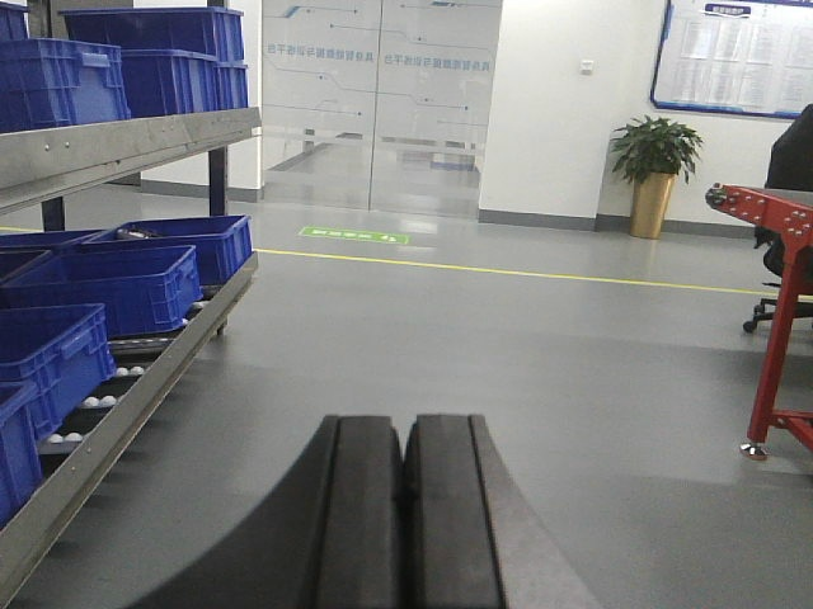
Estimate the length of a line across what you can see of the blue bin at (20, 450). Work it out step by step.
True size ≈ 18.9 cm
Opposite edges: (20, 383), (20, 506)
Size in the image = 506 - 383 = 123 px
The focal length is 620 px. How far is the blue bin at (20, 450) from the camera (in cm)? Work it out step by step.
Distance = focal length × true size / size in the image = 620 × 18.9 / 123 = 95.3 cm
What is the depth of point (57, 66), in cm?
103.6
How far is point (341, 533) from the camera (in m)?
0.084
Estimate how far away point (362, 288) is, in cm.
315.2
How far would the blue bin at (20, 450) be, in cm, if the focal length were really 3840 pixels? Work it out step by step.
Distance = focal length × true size / size in the image = 3840 × 18.9 / 123 = 590.0 cm
